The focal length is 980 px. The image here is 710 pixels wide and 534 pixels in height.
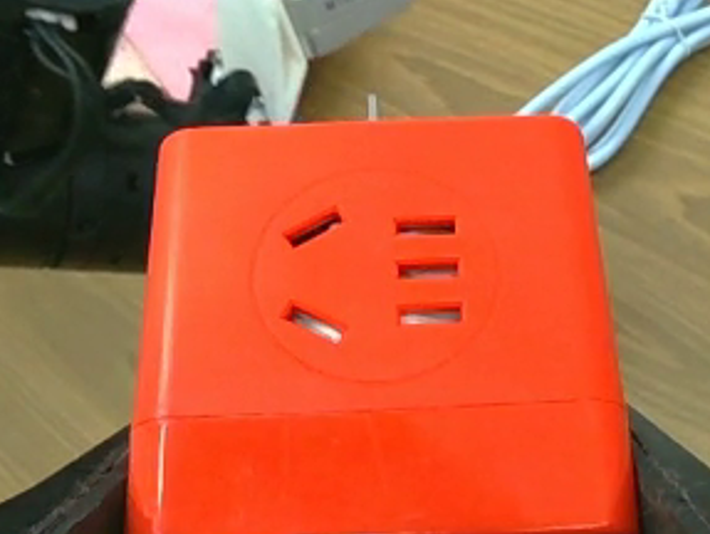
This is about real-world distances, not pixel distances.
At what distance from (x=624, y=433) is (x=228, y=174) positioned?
0.06 meters

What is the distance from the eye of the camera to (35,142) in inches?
10.98

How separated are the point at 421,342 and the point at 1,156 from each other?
209 millimetres

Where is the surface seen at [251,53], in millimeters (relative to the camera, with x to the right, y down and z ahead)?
(-34, -70, 328)

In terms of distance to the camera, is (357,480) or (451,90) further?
(451,90)

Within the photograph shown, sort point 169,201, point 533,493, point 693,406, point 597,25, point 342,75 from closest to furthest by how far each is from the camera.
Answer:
1. point 533,493
2. point 169,201
3. point 693,406
4. point 597,25
5. point 342,75

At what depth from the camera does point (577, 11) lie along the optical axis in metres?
0.53

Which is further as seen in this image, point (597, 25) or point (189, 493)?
point (597, 25)

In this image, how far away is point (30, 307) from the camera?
0.56m

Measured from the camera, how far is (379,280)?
12.2 centimetres

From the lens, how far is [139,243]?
0.33 m

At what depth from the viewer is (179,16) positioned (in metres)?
0.55

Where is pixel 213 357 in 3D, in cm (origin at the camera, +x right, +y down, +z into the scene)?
(-1.7, 1.1, 11.9)

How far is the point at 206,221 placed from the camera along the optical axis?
5.04 inches

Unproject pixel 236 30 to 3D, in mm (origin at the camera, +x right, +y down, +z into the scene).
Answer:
(-39, -78, 329)

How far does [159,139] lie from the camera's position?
12.82 inches

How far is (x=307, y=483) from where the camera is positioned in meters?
0.11

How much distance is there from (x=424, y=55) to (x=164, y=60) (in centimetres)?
14.1

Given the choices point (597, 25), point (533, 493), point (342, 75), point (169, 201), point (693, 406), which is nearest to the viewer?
point (533, 493)

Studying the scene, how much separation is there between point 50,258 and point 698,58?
0.33 metres

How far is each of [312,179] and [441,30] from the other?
44.5 cm

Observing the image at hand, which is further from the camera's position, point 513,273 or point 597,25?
point 597,25
